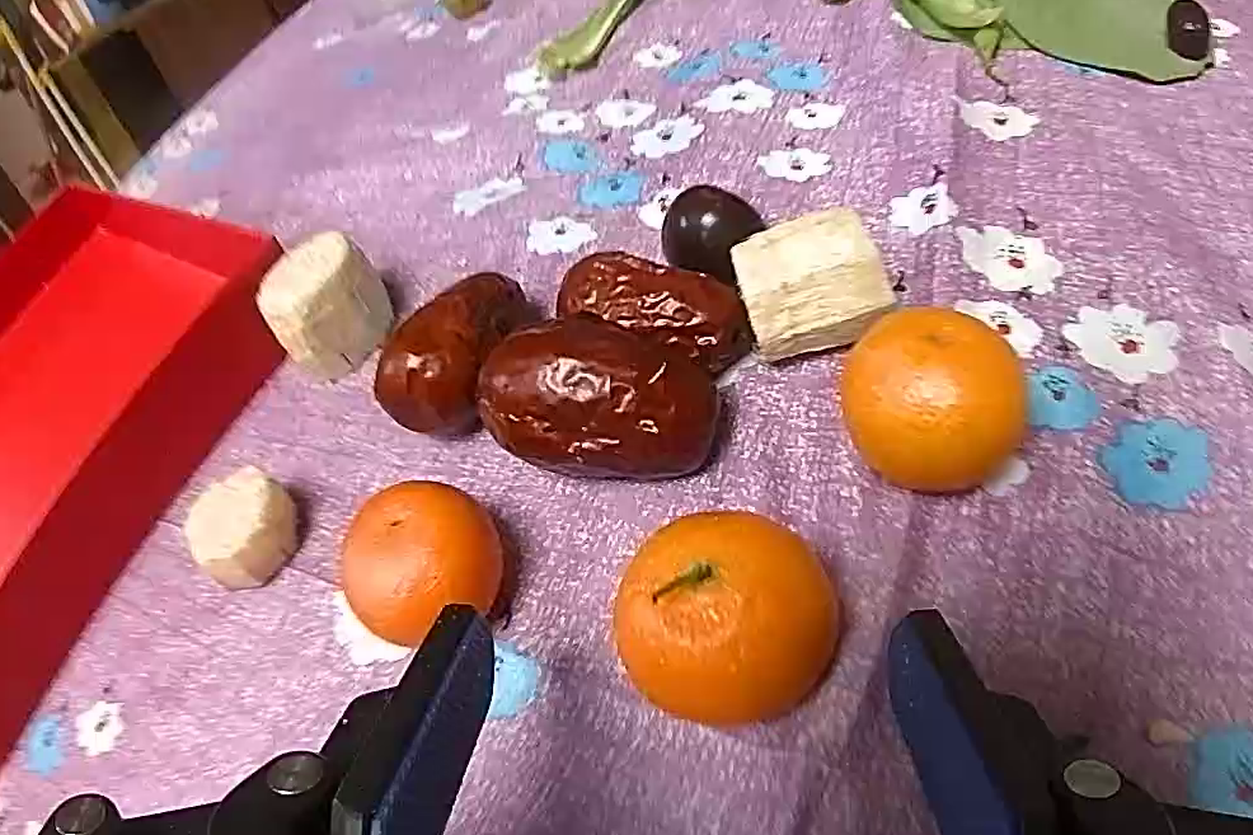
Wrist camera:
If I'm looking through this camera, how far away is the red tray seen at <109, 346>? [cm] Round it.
26 cm
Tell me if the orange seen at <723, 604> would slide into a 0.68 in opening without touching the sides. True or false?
False
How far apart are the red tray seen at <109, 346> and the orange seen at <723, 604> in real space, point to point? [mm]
286 mm
